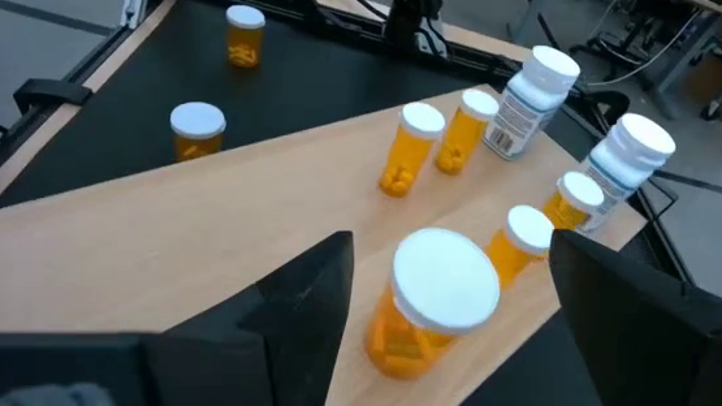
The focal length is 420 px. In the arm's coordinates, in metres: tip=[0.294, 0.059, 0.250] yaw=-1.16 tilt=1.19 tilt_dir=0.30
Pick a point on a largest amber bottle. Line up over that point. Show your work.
Largest amber bottle: pixel (432, 298)
Where the gripper would land: (362, 397)
Error right in the image ≈ 0.012 m
Error up in the image ≈ 0.015 m
Image right, in the arm's axes = (cos(yaw), sin(yaw)) = (cos(-1.16), sin(-1.16)) = (0.399, -0.917)
Image up, in the arm's axes = (-sin(yaw), cos(yaw)) = (0.917, 0.399)
Move = error right · image right + error up · image up = 0.012 · (0.399, -0.917) + 0.015 · (0.917, 0.399) = (0.019, -0.005) m
New position = tip + move = (0.294, 0.059) + (0.019, -0.005) = (0.313, 0.054) m
Length of the move = √(0.019² + (-0.005)²) = 0.01965 m
Lined up before the move (within 0.02 m)? 0.01965 < 0.02, so yes
